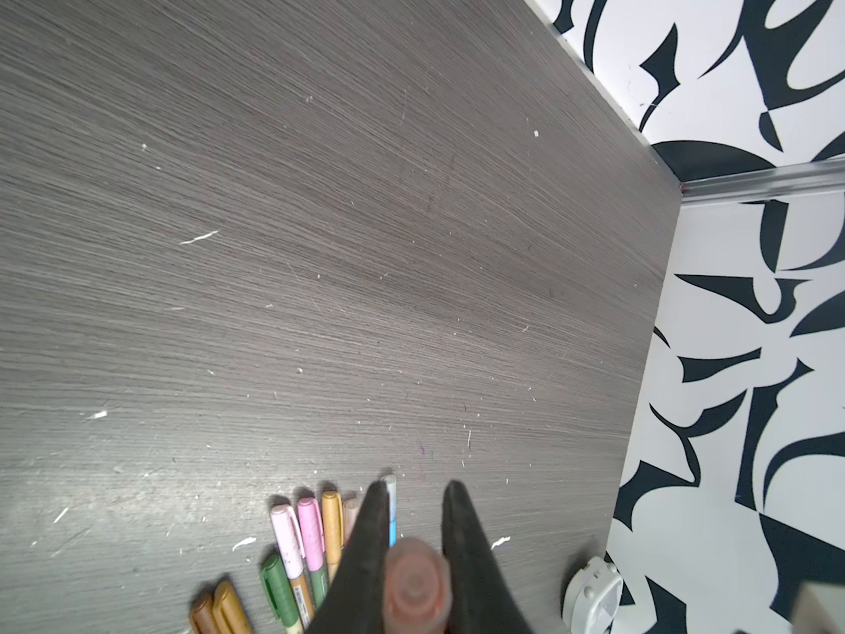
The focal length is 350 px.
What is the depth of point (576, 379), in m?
0.500
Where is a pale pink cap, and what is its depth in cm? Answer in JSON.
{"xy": [310, 520], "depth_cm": 28.4}
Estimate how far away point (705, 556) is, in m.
0.543
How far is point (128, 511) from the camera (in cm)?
22.7
